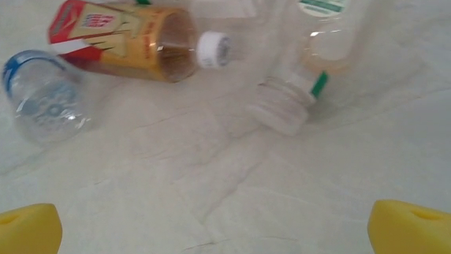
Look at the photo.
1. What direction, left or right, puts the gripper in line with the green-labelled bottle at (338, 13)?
right
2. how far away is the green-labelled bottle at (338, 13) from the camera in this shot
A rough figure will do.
0.20m
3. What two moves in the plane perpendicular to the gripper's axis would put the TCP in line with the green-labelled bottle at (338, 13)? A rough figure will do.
right: 0.08m / up: 0.04m
